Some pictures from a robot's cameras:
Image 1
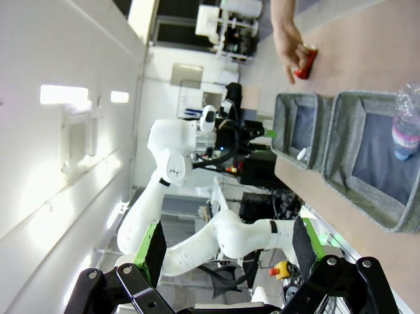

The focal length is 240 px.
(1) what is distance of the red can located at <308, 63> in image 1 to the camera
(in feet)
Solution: 2.4 feet
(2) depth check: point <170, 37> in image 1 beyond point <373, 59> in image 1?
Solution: Yes
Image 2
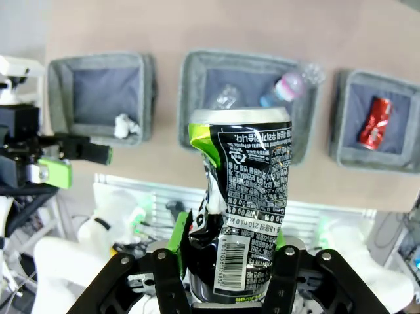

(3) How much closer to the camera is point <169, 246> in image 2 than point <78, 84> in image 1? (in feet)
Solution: 7.6 feet
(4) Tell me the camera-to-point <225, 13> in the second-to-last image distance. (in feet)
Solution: 13.8 feet
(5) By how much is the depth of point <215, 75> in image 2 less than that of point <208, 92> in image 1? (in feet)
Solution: 15.7 feet
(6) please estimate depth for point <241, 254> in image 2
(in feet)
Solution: 0.4 feet
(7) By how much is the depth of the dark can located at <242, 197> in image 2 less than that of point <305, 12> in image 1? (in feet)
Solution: 7.5 feet
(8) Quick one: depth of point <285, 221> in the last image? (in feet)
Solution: 2.6 feet
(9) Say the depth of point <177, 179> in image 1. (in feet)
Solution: 2.0 feet
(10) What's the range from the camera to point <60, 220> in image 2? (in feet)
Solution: 6.4 feet
